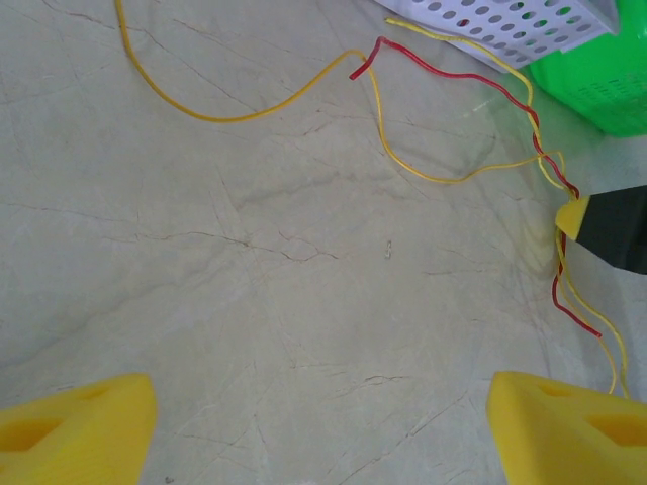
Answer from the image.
To line the hand up with the white basket at (524,30), how far left or right, and how far up or down? Roughly is fine. -> Right: 15 centimeters, up: 9 centimeters.
Where does the green basket at (598,78) sit, left or right, with respect to the gripper? -> Right.
Estimate how much forward motion is left before the fingertips draw even with the white basket at (524,30). Roughly is fine. -> About 25 centimeters.
